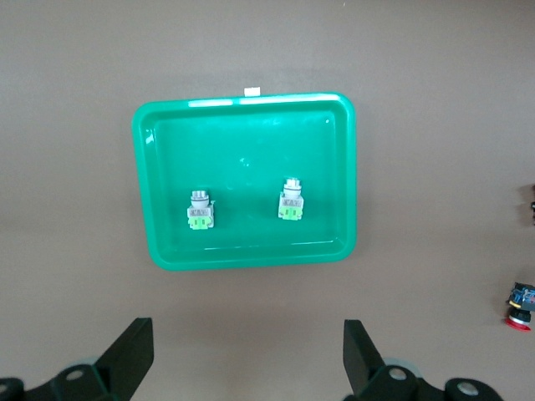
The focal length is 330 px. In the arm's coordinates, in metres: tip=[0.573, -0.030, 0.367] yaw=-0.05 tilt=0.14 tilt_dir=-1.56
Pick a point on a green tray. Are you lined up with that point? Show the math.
Green tray: pixel (235, 148)
Spot straight below the gripper: (261, 190)
Error right in the picture: about -0.041 m
Error up in the picture: about 0.069 m
Picture right, in the arm's axes = (cos(yaw), sin(yaw)) = (cos(-0.05), sin(-0.05)) = (0.999, -0.050)
Picture up, in the arm's axes = (-sin(yaw), cos(yaw)) = (0.050, 0.999)
Move = error right * picture right + error up * picture up = -0.041 * (0.999, -0.050) + 0.069 * (0.050, 0.999) = (-0.038, 0.071) m
Target = tip + move = (0.573, -0.030) + (-0.038, 0.071) = (0.535, 0.041) m
Distance to move = sqrt((-0.038)^2 + 0.071^2) = 0.081 m
Lined up (within 0.02 m)? 0.081 >= 0.02, so no
